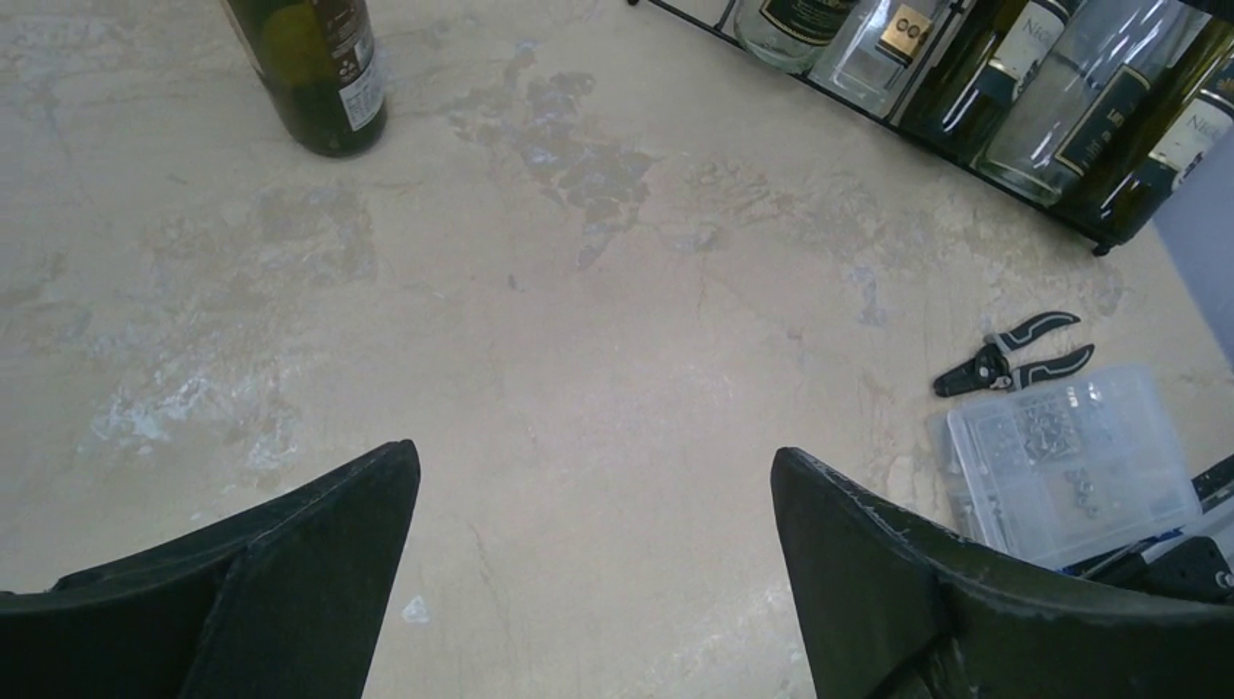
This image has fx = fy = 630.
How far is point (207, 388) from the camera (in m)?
0.406
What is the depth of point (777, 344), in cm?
50.6
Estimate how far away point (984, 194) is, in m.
0.592
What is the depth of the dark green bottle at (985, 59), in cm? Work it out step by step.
Physical span ≈ 6.7 cm
Endpoints: (955, 39), (1024, 86)
Apparent span = √((1024 − 955)² + (86 − 39)²) = 83 px
Distance from the camera = focal length × physical span ÷ apparent span = 630 × 6.7 ÷ 83 = 50.9 cm
